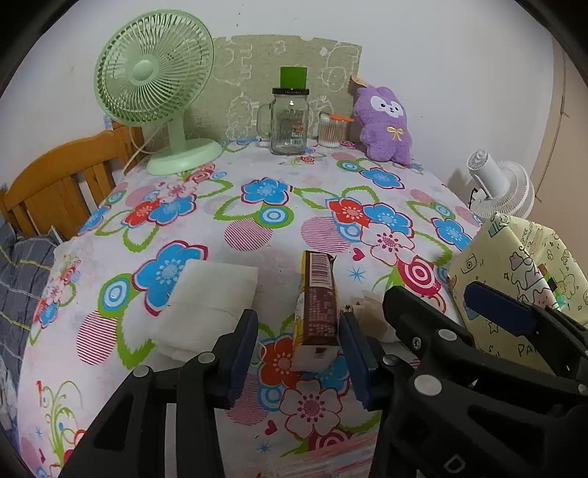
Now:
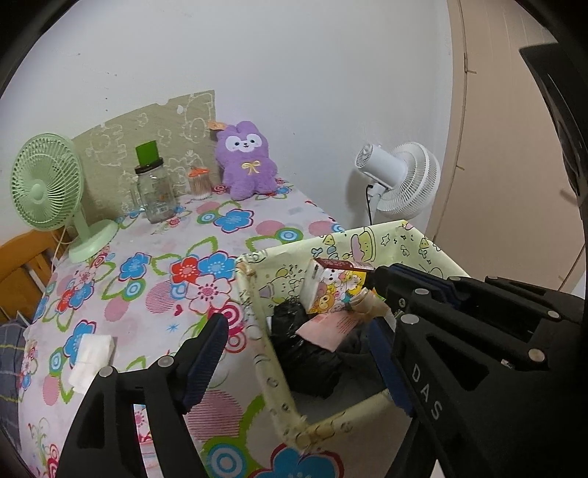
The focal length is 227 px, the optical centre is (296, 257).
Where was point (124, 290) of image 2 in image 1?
[256, 214]
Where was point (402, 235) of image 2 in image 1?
[550, 241]
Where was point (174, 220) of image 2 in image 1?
[305, 158]
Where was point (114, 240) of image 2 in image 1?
[221, 160]
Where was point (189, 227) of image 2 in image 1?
[331, 169]
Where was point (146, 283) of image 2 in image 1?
[293, 212]
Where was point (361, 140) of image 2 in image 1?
[471, 144]
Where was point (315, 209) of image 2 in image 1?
[452, 194]
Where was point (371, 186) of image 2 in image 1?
[476, 191]
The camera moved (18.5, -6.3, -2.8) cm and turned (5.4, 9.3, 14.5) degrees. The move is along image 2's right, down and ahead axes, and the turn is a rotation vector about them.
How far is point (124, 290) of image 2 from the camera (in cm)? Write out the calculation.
In image 1: (256, 214)
Lens distortion: too large to triangulate
Depth ≈ 29.3 cm
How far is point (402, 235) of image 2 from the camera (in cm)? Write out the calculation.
In image 1: (550, 241)
Lens distortion: too large to triangulate
Depth ≈ 24.4 cm
